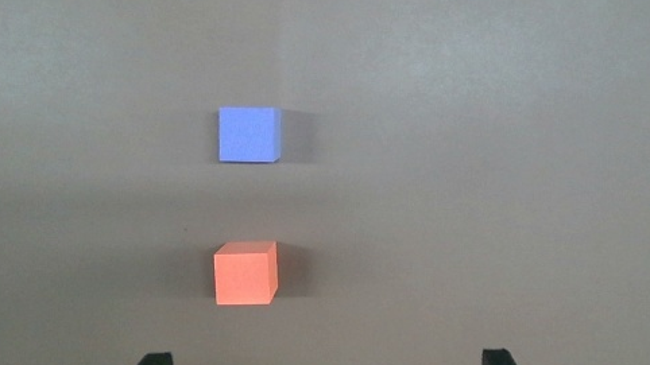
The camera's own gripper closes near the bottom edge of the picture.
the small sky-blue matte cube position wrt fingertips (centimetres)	left 11; up 5; forward 42
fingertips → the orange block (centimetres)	45
